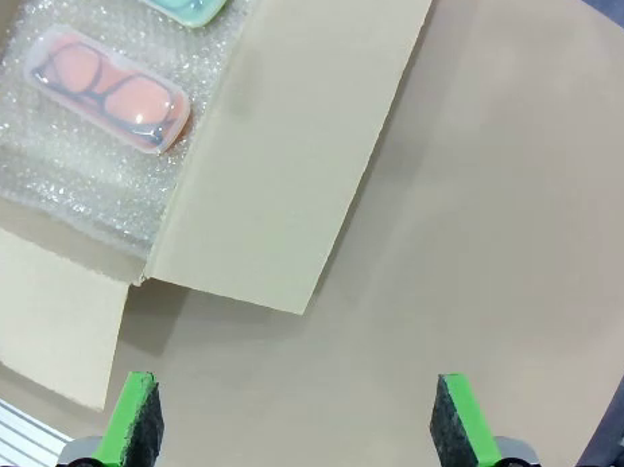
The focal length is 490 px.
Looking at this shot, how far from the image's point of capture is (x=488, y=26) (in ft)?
1.296

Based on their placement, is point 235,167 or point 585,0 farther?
point 585,0

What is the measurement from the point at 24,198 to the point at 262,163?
0.733 ft

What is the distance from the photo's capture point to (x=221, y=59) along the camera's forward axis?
38.8 centimetres

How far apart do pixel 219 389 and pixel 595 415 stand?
378 millimetres

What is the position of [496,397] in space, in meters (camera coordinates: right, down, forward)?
(0.174, 0.152, 0.417)

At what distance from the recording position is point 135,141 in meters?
0.393

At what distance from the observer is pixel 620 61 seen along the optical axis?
39.6 cm

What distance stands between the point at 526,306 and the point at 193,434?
1.082 ft

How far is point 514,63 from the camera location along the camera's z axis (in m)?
0.397

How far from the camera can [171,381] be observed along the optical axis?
1.368 feet

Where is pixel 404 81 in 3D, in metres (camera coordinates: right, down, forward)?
(0.079, -0.130, 0.399)

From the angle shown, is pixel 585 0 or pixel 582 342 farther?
pixel 585 0

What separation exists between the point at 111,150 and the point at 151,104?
53 millimetres

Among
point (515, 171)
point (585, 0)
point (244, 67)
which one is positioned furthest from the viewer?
point (585, 0)

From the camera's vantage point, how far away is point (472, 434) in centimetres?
10.5

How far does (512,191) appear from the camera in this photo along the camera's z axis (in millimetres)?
405

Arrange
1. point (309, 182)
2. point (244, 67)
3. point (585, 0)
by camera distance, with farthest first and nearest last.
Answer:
point (585, 0) → point (309, 182) → point (244, 67)

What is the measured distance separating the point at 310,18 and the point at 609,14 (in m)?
1.400

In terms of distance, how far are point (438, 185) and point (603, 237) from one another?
0.570 feet

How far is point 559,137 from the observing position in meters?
0.401

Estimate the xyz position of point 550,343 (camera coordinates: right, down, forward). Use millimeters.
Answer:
(225, 101, 414)
